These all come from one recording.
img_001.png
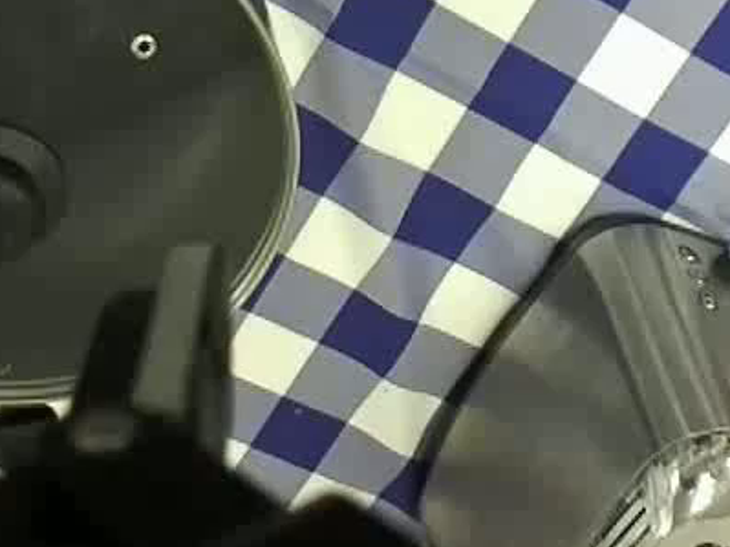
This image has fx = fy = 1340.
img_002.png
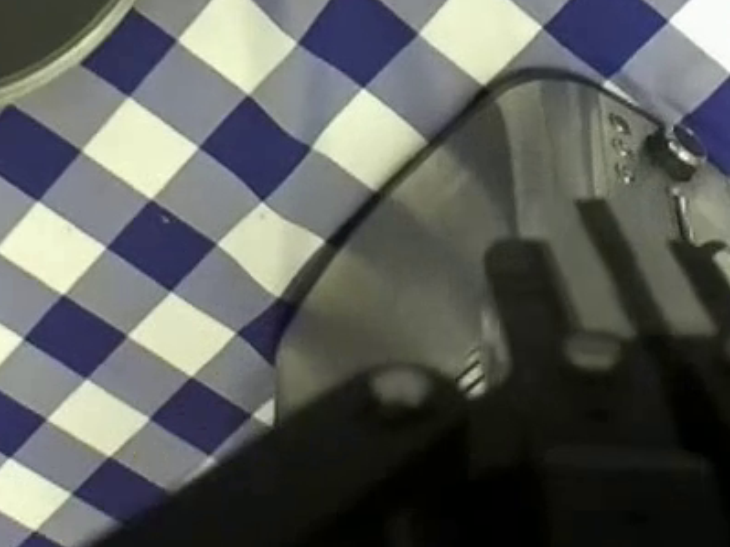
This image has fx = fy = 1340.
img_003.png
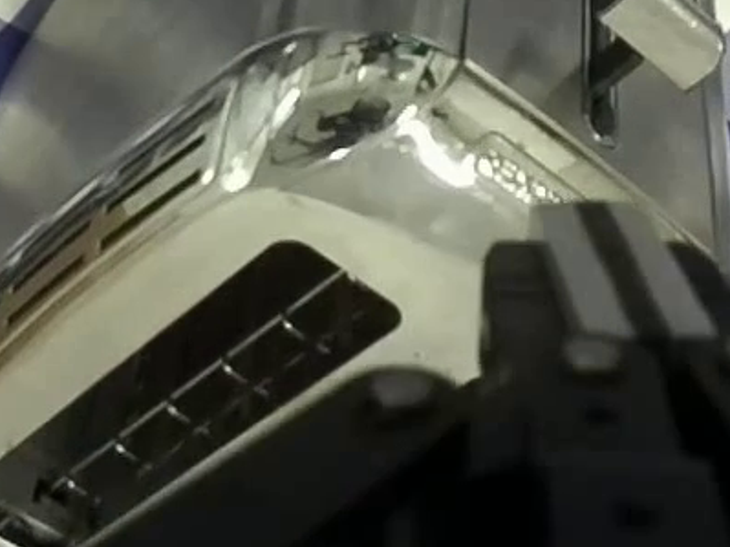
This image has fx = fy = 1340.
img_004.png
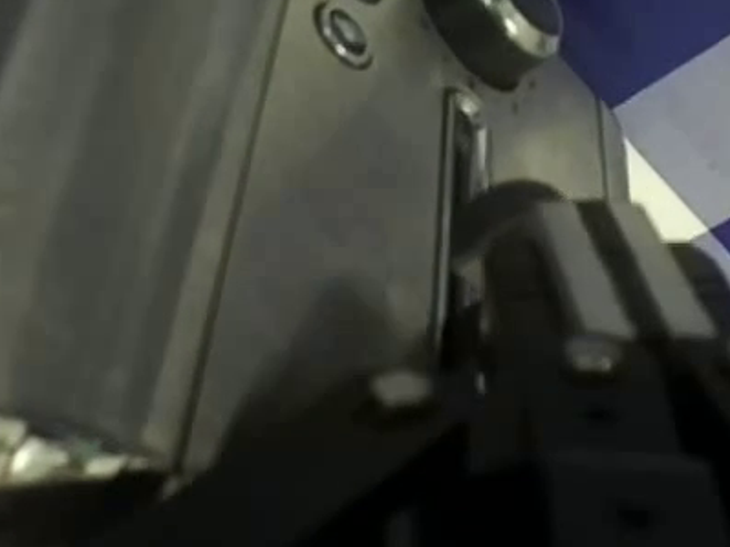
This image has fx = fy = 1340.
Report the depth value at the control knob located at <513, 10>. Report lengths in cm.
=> About 22.7 cm
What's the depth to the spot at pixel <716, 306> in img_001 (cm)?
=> About 66.7 cm
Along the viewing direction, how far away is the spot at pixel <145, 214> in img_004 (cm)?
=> About 15.9 cm
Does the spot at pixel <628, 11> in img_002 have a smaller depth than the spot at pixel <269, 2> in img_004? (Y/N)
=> N
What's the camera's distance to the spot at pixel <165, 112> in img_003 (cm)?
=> About 29.7 cm
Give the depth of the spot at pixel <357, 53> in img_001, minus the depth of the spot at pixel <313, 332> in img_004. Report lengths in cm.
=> 48.6 cm
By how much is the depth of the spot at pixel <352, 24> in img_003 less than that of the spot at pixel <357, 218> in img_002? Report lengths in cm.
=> 40.9 cm
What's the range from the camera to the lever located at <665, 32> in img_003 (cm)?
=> About 31.1 cm
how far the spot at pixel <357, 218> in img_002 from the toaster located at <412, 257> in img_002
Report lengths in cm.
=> About 5.1 cm
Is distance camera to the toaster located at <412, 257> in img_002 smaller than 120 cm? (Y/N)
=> Y
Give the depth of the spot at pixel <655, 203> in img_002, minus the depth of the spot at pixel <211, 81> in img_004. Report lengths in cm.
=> 39.7 cm
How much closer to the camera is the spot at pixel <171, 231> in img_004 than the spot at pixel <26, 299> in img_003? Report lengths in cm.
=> 14.9 cm
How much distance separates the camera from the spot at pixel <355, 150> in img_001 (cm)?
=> About 68.0 cm
